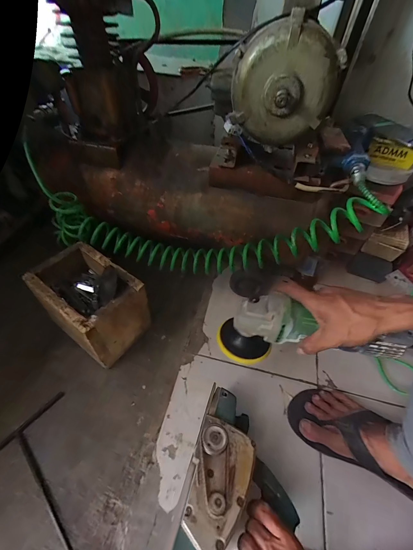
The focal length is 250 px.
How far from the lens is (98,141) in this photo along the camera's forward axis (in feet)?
1.70

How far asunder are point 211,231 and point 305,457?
477mm

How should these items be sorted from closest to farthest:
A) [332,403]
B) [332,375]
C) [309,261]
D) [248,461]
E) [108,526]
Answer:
1. [248,461]
2. [108,526]
3. [332,403]
4. [332,375]
5. [309,261]

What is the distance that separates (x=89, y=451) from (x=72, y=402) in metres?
0.10

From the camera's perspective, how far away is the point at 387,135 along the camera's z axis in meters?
0.55

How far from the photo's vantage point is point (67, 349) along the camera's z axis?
598 millimetres

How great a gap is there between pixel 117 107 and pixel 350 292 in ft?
1.82

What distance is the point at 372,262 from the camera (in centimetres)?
71.9

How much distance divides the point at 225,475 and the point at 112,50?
2.375 ft

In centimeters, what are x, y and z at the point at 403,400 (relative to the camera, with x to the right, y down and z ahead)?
(40.6, 25.8, 50.9)

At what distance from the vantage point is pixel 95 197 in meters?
0.56

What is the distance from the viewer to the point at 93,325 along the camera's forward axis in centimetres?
42.2

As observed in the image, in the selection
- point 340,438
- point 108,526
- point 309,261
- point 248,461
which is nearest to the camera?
point 248,461

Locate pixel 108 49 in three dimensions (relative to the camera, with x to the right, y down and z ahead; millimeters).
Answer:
(-180, -414, 455)

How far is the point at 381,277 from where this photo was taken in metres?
0.73

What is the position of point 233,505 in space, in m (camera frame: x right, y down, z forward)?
(0.034, 0.286, 0.307)

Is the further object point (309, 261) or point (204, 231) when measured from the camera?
point (309, 261)

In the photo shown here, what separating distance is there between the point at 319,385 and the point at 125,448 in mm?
410

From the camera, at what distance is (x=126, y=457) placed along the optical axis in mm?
447

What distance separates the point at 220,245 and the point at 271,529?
46.5 centimetres

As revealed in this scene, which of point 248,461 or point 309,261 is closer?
point 248,461

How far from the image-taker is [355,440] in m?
0.43
